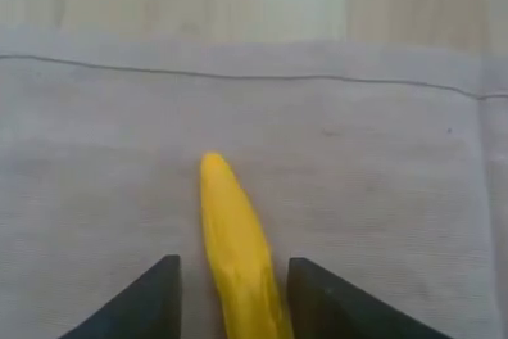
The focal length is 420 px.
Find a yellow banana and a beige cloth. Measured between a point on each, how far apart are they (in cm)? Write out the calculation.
Yellow banana: pixel (248, 289), depth ~ 10.2 cm
Beige cloth: pixel (48, 238), depth ~ 11.4 cm
Offset across the image ~ 5.5 cm
Depth offset = 11.4 - 10.2 = 1.2 cm
Distance = sqrt(offset across the image**2 + depth offset**2) = sqrt(5.5**2 + 1.2**2) = 5.6 cm
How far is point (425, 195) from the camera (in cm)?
11.6
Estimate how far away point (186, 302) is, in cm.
10.9
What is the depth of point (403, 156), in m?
0.120
